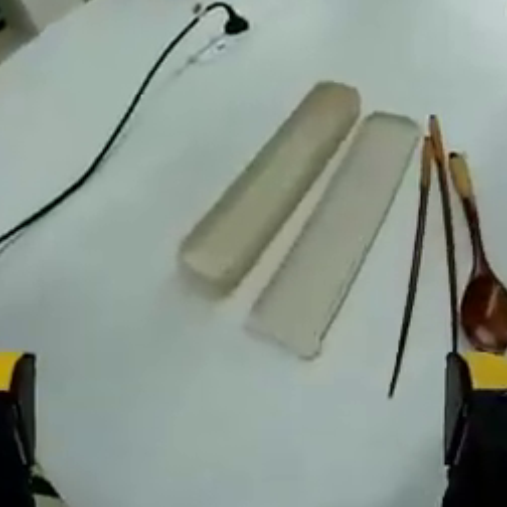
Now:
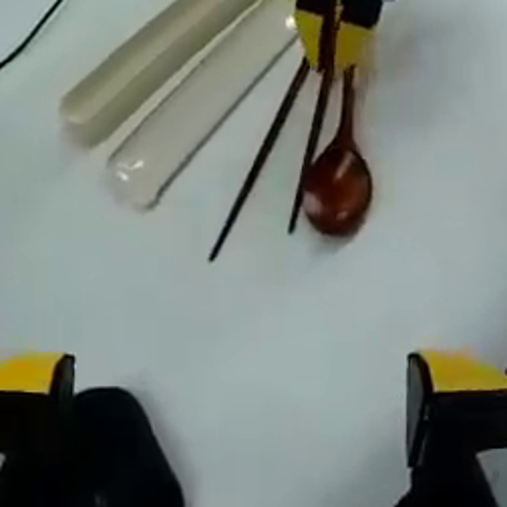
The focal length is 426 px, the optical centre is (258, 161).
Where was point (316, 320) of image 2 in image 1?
hidden
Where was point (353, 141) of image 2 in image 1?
[491, 271]
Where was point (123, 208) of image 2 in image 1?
[283, 360]
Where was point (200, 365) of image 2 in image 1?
[405, 486]
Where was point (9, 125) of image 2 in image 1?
[100, 270]
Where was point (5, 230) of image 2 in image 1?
[134, 390]
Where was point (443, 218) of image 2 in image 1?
out of view
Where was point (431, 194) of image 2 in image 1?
out of view
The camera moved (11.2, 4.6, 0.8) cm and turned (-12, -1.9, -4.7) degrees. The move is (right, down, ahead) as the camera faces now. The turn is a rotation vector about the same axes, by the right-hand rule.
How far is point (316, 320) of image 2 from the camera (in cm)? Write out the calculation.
Match in image 1: hidden, so can't triangulate
Depth by eye ≈ 21.3 cm
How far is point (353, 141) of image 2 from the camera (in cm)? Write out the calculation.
Match in image 1: (491, 271)
Lens distortion: too large to triangulate
Depth by eye ≈ 26.8 cm
